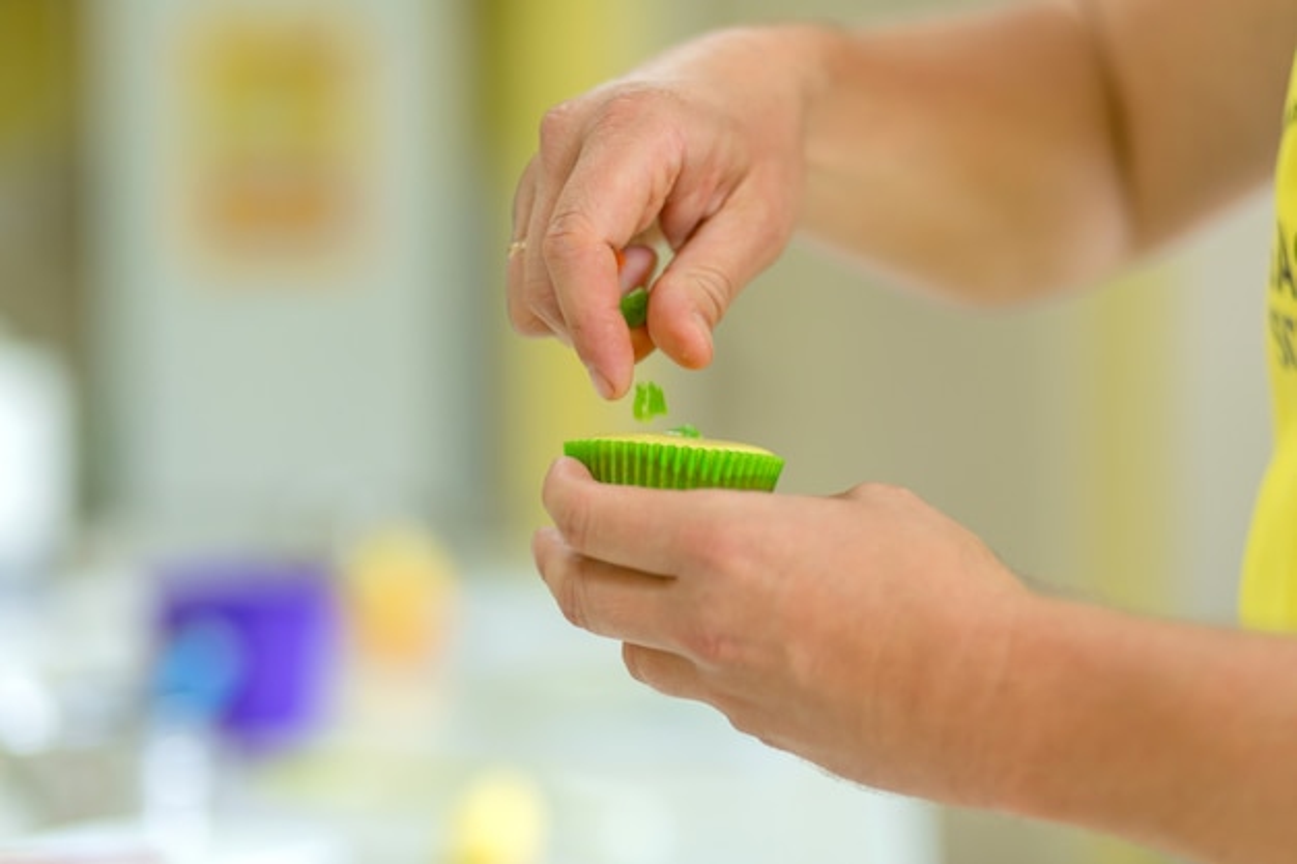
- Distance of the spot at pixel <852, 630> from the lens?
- About 68.5 cm.
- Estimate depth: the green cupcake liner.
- About 75.8 cm.
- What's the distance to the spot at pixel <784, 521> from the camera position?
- About 69.4 cm.
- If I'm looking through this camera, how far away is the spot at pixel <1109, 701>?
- About 67.7 cm.
